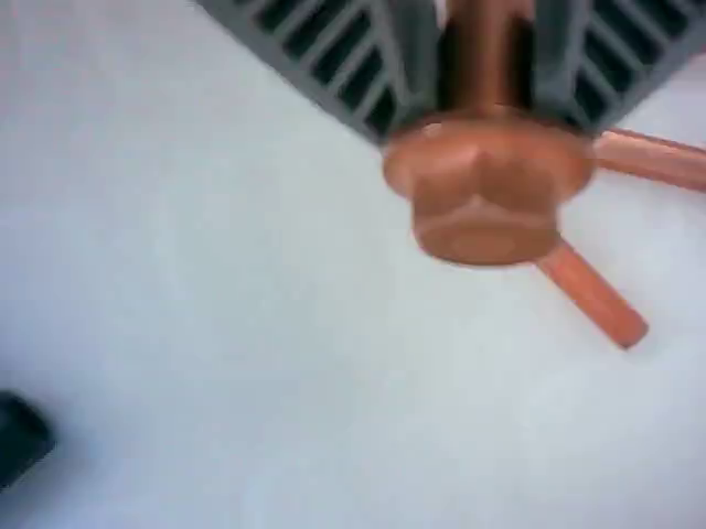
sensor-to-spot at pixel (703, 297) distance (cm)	23.5
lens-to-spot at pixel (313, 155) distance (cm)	24.9
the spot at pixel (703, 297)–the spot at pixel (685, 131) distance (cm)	7.8
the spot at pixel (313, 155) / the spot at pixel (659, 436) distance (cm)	21.6
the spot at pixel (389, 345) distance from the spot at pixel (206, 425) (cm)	10.5
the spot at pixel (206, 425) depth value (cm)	26.2
